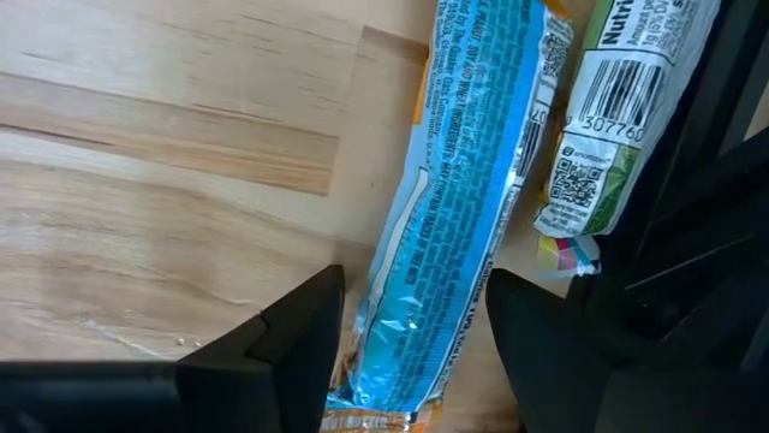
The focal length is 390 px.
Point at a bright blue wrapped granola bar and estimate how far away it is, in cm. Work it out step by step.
Location: (463, 194)
Opposite edges: (396, 192), (499, 221)
Size in pixels = √((499 - 396)² + (221 - 192)²) = 107 px
True size ≈ 2.5 cm
Distance = focal length · true size / size in pixels = 390 · 2.5 / 107 = 9.1 cm
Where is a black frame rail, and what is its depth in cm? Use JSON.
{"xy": [709, 203], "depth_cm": 10.6}
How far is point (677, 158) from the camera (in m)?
0.108
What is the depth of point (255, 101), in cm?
10.0
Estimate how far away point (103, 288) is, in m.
0.102
